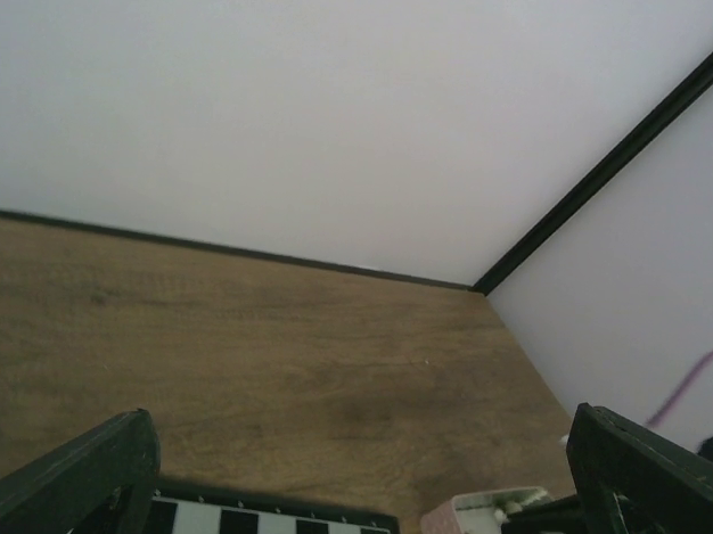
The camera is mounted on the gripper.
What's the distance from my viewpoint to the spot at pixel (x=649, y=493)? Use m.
Around 0.068 meters.
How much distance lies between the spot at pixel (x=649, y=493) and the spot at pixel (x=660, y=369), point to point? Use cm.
The distance is about 81.9 centimeters.
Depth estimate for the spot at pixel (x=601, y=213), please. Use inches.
Roughly 32.9 inches from the viewpoint.
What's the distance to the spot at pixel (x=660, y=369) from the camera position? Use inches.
Roughly 28.8 inches from the viewpoint.
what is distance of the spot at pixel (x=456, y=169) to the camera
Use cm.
About 68.6 centimeters from the camera.
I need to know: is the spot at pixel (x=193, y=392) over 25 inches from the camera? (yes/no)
no
